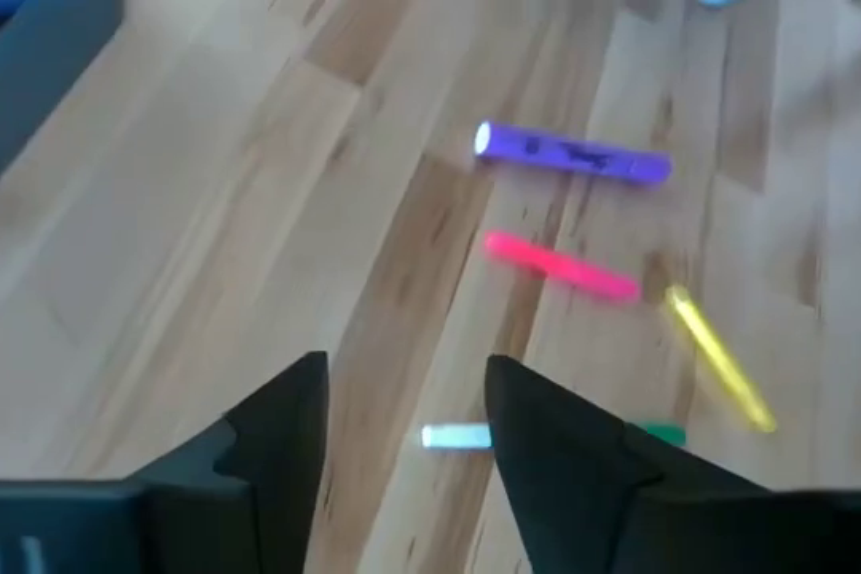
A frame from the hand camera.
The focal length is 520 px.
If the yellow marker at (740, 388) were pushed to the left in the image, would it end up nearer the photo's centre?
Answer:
yes
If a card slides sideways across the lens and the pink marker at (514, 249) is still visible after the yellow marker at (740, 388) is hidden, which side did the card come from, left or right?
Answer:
right
